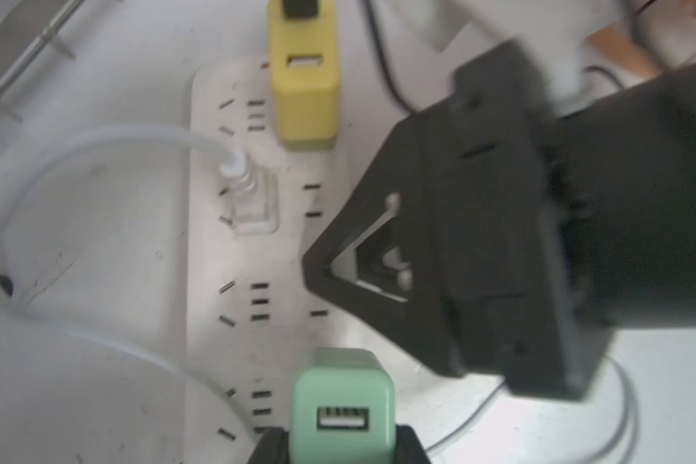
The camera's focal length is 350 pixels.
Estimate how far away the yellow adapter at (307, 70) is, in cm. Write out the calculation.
True size ~ 2.7 cm
Edges: (270, 73), (339, 69)
Size in pixels = sqrt((339 - 270)**2 + (73 - 69)**2) = 69 px
Depth = focal length * true size / size in pixels = 350 * 2.7 / 69 = 13.7 cm
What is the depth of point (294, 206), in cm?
17.4
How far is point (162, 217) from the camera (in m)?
0.185
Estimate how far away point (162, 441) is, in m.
0.165
